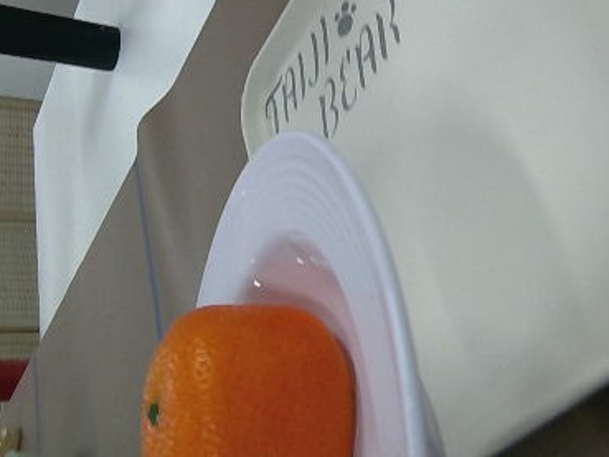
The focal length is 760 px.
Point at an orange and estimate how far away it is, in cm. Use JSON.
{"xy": [246, 419], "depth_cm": 19.3}
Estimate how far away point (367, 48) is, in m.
0.387
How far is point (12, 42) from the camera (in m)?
1.085
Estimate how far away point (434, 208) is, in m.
0.331
